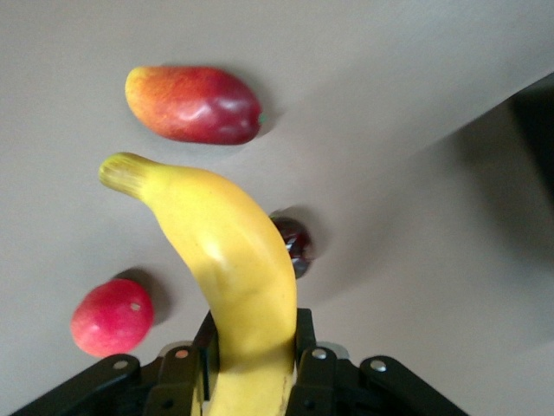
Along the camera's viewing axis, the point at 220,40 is 306 mm out.
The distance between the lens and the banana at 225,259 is 121 mm.
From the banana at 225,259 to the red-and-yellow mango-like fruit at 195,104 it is 186 mm.
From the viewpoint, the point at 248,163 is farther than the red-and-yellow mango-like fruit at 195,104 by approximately 67 mm.
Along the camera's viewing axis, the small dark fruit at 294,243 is 305 mm out.
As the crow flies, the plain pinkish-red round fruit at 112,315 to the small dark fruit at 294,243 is 194 mm.
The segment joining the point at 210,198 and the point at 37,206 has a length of 344 mm.
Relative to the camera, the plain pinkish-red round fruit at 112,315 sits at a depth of 328 mm.
